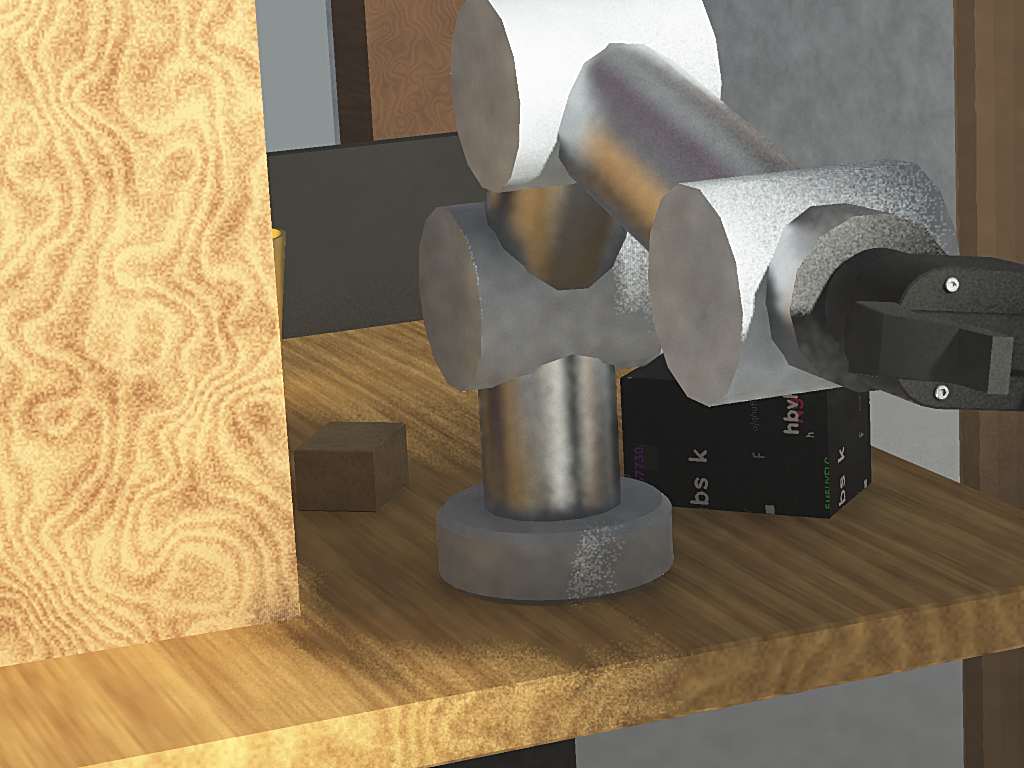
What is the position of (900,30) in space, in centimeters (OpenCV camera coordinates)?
(74.8, -68.0, 509.6)

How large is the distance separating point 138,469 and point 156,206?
0.392ft

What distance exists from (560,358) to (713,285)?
9.10 inches

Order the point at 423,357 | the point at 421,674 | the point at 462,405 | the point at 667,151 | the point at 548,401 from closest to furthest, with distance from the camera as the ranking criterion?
the point at 667,151 → the point at 421,674 → the point at 548,401 → the point at 462,405 → the point at 423,357

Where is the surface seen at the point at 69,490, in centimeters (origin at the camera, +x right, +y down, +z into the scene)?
(-19.8, 4.8, 118.5)

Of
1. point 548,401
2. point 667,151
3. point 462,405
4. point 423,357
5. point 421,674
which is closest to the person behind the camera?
point 667,151

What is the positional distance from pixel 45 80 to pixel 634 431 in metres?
0.39

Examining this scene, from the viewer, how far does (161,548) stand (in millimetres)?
1206

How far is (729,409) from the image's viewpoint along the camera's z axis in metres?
1.36

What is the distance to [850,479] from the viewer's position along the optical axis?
137.3cm

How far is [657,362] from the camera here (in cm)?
140.7

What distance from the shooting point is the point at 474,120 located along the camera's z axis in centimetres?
117.2

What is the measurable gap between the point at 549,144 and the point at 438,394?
1.772ft

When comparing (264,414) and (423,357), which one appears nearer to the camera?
(264,414)

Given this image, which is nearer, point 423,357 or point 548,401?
point 548,401

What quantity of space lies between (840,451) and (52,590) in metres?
0.41

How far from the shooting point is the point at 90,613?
3.937 ft

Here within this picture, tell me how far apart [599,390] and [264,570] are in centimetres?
17.7

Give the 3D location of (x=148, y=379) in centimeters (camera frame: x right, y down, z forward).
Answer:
(-16.3, -0.2, 118.8)

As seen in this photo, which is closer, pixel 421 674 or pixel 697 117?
pixel 697 117

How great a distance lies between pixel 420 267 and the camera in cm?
127.1

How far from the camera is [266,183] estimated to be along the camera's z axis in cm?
118.9

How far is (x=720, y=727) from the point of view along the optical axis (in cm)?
293.5
